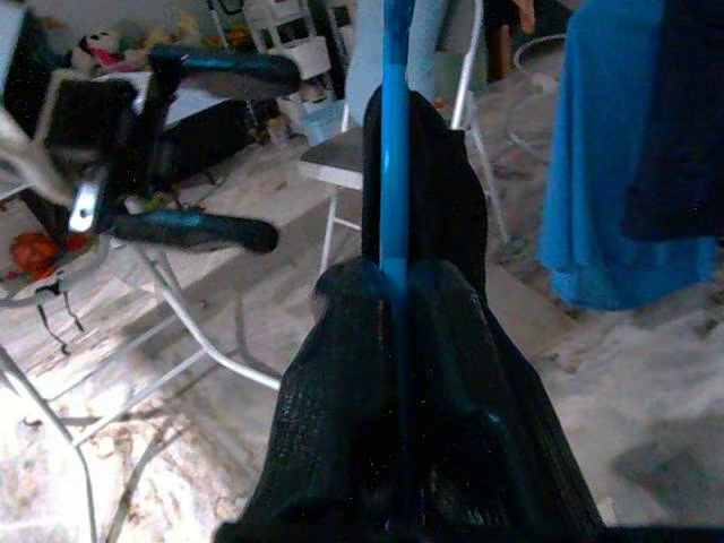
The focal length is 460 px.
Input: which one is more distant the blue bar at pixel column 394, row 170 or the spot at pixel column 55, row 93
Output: spot at pixel column 55, row 93
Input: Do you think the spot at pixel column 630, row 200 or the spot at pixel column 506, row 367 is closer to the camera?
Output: spot at pixel column 506, row 367
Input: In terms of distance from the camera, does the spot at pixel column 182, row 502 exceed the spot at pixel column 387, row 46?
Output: yes
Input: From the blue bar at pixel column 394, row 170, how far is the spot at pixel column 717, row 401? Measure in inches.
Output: 38.6
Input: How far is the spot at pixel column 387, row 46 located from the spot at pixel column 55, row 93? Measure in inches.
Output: 6.2
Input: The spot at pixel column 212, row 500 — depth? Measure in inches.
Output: 35.5
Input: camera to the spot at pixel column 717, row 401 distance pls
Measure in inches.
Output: 31.8
